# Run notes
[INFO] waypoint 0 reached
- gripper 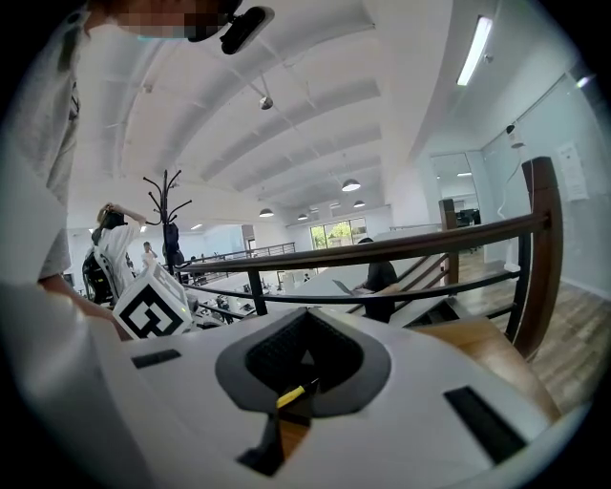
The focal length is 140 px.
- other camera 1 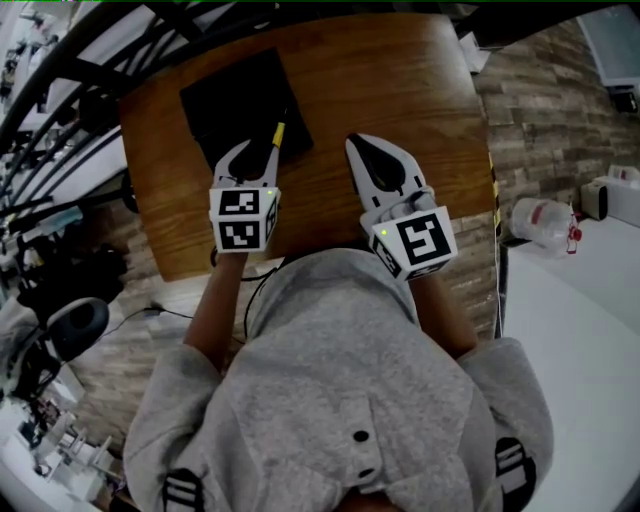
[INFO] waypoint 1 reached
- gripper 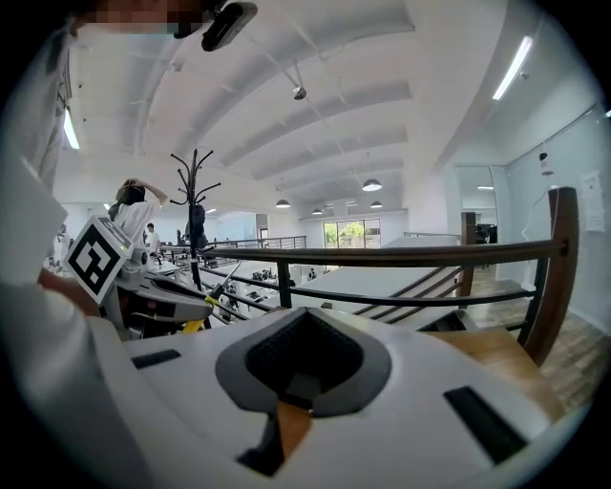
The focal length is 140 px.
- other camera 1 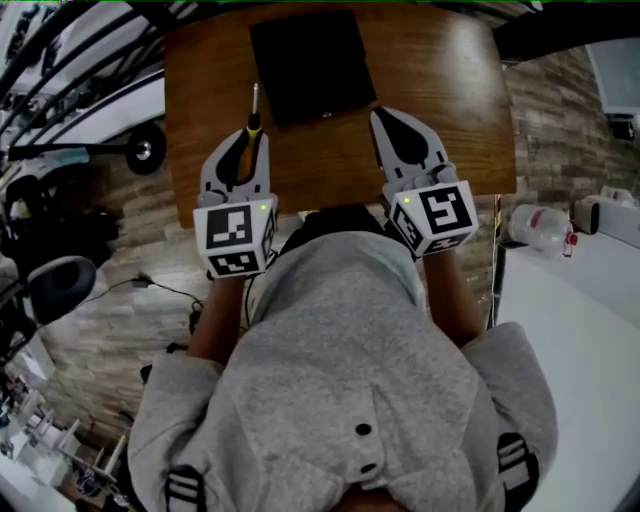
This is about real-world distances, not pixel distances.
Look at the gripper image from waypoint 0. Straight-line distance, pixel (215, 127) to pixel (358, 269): 13.2 feet.
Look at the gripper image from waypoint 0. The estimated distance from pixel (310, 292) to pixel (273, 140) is 12.1 feet.
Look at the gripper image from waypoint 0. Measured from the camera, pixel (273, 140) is 10.7 feet away.
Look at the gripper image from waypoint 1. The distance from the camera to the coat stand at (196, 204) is 2.6 feet.
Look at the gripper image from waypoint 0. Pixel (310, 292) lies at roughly 7.3 feet from the camera.
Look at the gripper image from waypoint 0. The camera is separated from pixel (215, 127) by 7.7 feet.
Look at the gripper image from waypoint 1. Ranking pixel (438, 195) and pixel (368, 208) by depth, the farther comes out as pixel (368, 208).
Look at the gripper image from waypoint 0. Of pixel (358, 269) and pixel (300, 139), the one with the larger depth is pixel (300, 139).
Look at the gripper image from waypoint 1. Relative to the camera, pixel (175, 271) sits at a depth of 4.6 feet.
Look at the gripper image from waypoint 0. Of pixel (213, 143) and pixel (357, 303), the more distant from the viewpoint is pixel (213, 143).
